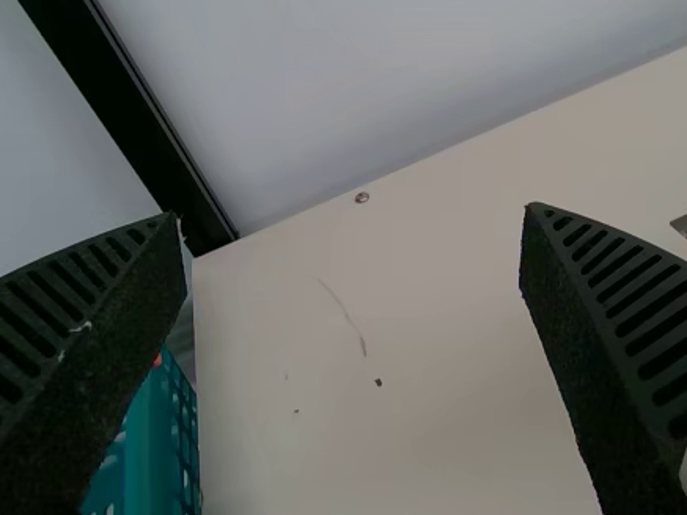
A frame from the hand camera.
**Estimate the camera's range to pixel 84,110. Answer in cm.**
Approx. 56.1 centimeters

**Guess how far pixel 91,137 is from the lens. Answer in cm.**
Approx. 57.6 centimeters

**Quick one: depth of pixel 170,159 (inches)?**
Approx. 22.6 inches

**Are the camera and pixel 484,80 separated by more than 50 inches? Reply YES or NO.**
NO

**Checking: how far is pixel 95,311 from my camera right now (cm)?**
Approx. 10.2 centimeters

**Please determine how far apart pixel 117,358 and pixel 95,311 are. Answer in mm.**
Approx. 12 millimeters

